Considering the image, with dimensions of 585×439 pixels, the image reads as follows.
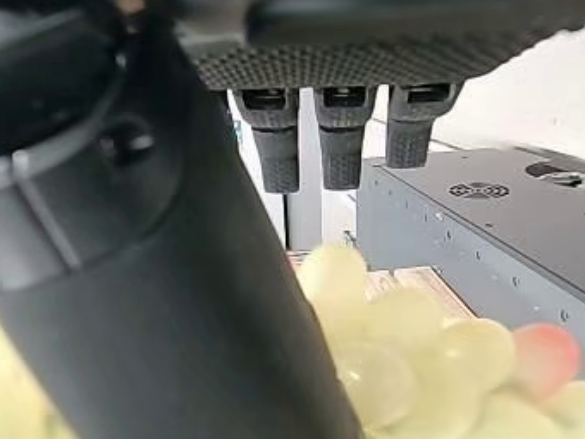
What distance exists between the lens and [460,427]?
0.349 feet

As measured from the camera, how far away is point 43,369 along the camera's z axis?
0.191ft

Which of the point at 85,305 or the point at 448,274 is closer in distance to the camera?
the point at 85,305

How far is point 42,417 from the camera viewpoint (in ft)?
0.28

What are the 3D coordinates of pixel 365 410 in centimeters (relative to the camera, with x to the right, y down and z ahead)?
(1.4, 3.7, 10.2)

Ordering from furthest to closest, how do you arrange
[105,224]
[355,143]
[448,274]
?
[448,274], [355,143], [105,224]

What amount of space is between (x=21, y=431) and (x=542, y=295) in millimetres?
565

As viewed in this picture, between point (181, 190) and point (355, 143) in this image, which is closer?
point (181, 190)

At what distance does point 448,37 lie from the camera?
6.8cm

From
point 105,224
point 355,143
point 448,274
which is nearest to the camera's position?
point 105,224

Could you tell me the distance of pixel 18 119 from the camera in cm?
5.3

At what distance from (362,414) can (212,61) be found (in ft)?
0.23

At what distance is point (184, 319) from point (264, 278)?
0.038 feet

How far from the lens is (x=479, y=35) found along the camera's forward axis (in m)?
0.07

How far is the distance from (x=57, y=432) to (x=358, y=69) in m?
0.08

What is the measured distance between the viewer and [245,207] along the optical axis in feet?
0.21

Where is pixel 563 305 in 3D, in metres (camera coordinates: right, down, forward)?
(0.268, 0.085, 0.523)

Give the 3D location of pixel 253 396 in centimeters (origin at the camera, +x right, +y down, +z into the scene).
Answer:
(-0.5, 2.2, 6.5)

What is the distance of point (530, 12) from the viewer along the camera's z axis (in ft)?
0.20

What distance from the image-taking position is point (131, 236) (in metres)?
0.05

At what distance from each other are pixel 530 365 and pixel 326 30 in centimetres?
9.3

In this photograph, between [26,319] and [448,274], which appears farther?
[448,274]
